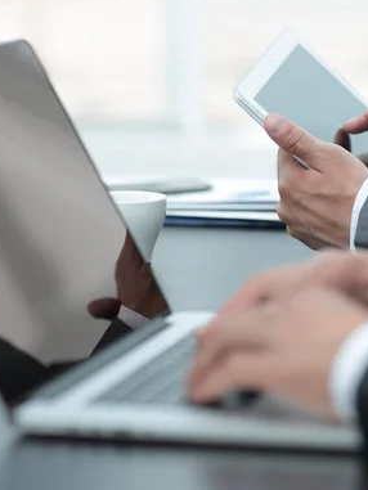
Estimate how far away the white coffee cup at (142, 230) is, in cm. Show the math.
Edges: (114, 190), (149, 263)
Real span ≈ 6.1 cm
Apparent span = √((149 - 114)² + (263 - 190)²) = 81 px
Focal length ≈ 1740 px
Depth = focal length × real span / apparent span = 1740 × 6.1 / 81 = 131.0 cm
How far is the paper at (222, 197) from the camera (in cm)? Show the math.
Edges: (167, 195), (278, 196)
Real span ≈ 10.3 cm
Apparent span = √((278 - 167)² + (196 - 195)²) = 111 px
Depth = focal length × real span / apparent span = 1740 × 10.3 / 111 = 161.5 cm
